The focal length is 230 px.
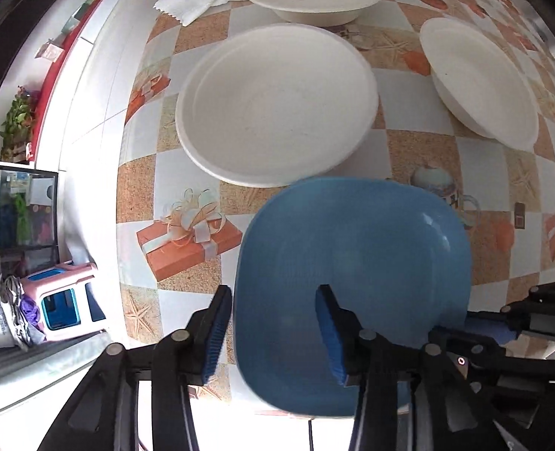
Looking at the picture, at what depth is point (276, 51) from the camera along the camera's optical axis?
0.531 feet

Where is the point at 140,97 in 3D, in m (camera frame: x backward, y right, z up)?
(-0.212, -0.164, 0.157)

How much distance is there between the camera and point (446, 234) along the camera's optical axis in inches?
4.66

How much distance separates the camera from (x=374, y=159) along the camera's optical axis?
0.572ft

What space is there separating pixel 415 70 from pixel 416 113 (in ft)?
0.19

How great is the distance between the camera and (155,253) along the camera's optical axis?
7.99 inches

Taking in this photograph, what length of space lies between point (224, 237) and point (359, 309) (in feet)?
0.39

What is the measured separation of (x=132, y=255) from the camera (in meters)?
0.21

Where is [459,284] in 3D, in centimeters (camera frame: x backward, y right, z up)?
(-10.9, 11.5, -3.6)

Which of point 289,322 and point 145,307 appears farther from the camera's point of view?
point 145,307

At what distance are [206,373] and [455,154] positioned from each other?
0.24 metres

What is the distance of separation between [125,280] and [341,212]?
0.23 meters

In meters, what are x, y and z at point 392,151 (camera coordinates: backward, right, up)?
(-0.171, 0.097, 0.063)

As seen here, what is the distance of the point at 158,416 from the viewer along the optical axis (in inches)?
1.43

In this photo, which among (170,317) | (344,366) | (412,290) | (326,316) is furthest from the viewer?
(170,317)

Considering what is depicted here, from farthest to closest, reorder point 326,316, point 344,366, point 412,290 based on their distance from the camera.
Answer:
point 412,290 → point 326,316 → point 344,366

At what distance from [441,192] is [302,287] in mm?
146

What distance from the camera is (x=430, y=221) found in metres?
0.12

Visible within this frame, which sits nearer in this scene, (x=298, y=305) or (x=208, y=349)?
(x=208, y=349)

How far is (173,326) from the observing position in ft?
0.65

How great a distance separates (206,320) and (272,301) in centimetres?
6.0

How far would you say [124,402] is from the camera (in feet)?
0.14

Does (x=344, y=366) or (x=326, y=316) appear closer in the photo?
(x=344, y=366)
